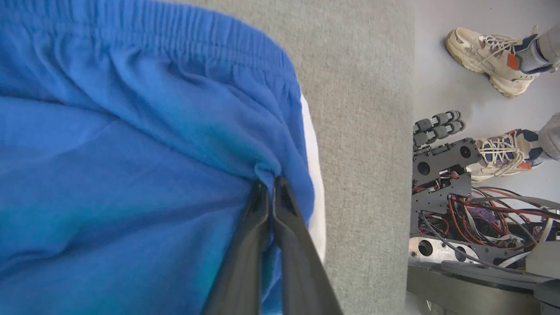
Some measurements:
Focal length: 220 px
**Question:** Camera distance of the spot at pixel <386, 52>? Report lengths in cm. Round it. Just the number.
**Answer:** 19

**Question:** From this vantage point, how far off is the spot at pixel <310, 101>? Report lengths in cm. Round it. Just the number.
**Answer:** 16

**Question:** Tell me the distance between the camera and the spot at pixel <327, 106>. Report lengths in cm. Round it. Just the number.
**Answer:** 16

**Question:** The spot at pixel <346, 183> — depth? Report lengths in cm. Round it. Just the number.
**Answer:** 15

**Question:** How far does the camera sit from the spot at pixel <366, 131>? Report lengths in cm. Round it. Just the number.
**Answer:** 17

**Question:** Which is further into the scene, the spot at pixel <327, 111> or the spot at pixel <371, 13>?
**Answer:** spot at pixel <371, 13>

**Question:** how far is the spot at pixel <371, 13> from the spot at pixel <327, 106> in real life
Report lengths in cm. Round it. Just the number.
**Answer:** 11

